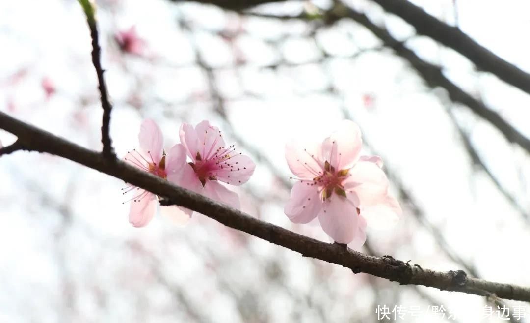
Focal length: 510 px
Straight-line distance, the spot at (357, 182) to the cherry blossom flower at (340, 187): 6 mm.
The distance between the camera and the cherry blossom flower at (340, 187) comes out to 157 mm.
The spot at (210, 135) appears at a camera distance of 165 mm.
